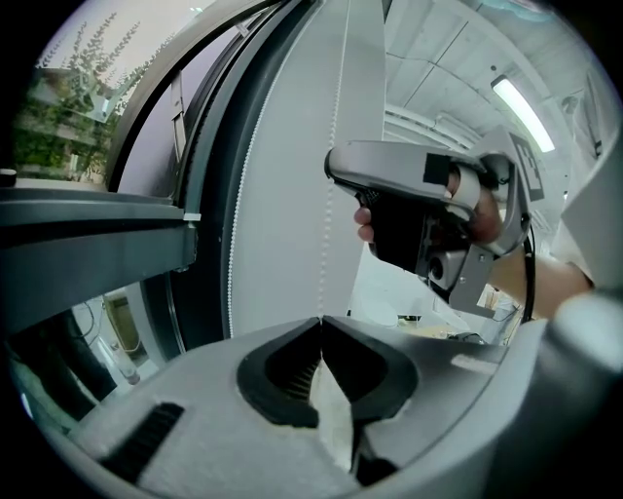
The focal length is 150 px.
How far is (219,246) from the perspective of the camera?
0.717 ft

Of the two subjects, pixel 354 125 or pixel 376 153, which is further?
pixel 354 125

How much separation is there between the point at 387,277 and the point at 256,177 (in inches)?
74.55

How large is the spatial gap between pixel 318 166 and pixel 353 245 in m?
0.14

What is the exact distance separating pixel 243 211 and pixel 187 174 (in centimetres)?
10.7

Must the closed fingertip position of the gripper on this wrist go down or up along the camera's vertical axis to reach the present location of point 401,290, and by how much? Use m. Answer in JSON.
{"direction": "down", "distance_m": 0.510}

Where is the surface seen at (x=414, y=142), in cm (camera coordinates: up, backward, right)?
(138.7, -145.9, 131.6)

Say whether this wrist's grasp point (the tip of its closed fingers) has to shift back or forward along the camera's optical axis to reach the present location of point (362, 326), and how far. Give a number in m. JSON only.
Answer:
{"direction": "back", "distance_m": 0.025}

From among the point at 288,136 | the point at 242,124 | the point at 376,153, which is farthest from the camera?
the point at 288,136

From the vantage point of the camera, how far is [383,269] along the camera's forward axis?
68.40 inches

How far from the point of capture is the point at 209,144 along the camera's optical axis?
0.17m

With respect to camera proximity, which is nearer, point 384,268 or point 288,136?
point 288,136

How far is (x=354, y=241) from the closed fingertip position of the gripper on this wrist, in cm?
14.7

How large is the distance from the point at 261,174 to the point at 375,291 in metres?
1.85

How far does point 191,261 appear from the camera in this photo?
0.679 feet

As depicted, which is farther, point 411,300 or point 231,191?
point 411,300

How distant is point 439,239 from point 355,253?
0.438ft

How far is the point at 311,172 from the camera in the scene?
0.23 metres

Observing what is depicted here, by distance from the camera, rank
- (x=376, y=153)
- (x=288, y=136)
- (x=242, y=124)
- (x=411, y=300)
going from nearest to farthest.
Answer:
(x=376, y=153), (x=242, y=124), (x=288, y=136), (x=411, y=300)

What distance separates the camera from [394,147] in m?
0.07

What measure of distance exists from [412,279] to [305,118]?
2.11 m

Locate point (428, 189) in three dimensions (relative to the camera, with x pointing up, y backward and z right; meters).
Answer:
(0.034, -0.068, 0.066)

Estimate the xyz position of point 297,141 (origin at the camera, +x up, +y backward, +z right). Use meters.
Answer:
(0.181, -0.218, -0.028)

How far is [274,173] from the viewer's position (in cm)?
22.7

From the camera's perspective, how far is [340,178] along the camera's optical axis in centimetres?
9.6

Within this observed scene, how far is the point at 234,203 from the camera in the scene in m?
0.22

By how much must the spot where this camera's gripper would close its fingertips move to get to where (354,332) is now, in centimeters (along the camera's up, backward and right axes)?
(0.4, 3.3, 1.6)
